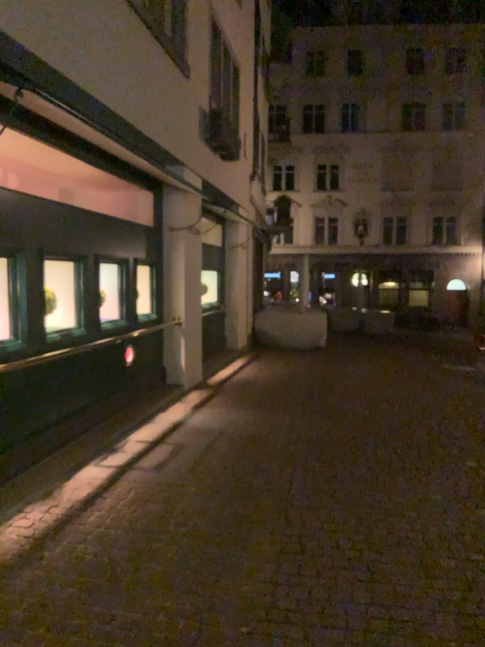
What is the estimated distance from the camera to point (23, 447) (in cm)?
418

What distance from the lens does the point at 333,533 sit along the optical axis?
3.42 metres

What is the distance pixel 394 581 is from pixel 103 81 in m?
4.33

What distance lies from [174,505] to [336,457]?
5.62 ft

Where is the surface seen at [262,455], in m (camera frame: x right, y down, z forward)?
(0.19, 1.23, 4.82)

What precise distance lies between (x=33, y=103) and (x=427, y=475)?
13.3 ft

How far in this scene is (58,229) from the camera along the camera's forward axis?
4.67 meters

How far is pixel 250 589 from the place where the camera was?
2816 millimetres

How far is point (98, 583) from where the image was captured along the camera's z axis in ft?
9.14

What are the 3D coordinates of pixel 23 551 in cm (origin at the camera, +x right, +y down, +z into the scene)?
(-123, 132, 306)

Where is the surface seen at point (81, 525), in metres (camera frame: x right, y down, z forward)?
(-1.00, 1.30, 3.38)

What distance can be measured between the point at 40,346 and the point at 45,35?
2.32m

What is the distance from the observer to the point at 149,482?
4.08 meters

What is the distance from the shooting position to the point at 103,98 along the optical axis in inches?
183

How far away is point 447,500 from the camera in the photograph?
399cm

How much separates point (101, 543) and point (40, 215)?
8.43ft

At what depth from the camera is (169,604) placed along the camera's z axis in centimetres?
265

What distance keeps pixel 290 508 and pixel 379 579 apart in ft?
3.11
